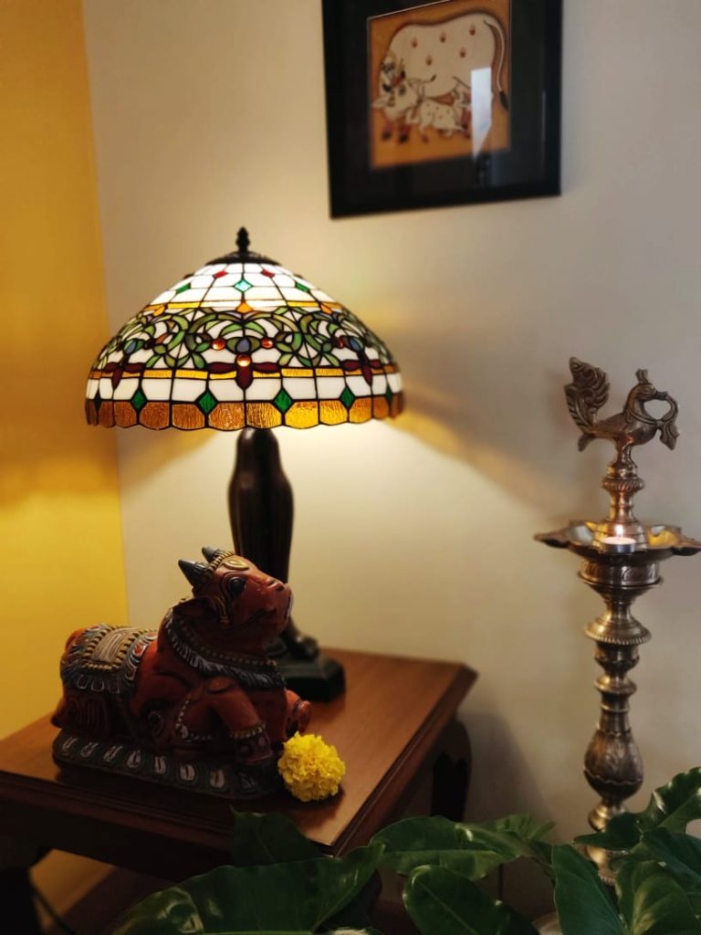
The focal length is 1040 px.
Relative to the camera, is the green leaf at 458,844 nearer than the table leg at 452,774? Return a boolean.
True
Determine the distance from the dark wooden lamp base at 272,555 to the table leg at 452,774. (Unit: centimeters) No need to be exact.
41cm.
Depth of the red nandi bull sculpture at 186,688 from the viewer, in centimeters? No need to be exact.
111cm.
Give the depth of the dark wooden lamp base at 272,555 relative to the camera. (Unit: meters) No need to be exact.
1.27m.
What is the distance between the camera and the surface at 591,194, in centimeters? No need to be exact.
130cm.
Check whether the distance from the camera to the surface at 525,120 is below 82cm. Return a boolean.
False
